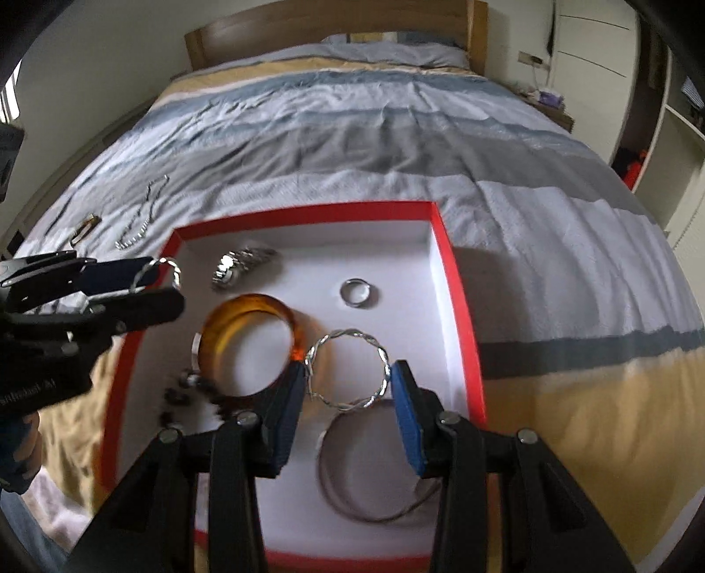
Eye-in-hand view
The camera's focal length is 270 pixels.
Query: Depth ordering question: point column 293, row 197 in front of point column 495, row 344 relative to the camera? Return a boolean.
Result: false
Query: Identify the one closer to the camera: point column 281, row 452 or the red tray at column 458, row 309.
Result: point column 281, row 452
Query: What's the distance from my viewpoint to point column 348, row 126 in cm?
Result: 34.8 centimetres
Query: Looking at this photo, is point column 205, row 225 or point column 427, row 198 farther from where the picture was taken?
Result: point column 427, row 198
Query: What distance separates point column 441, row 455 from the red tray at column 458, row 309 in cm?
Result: 8.2 centimetres
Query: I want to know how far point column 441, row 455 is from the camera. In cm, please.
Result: 6.6 centimetres
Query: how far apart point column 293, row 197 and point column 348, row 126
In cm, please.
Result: 19.8 centimetres
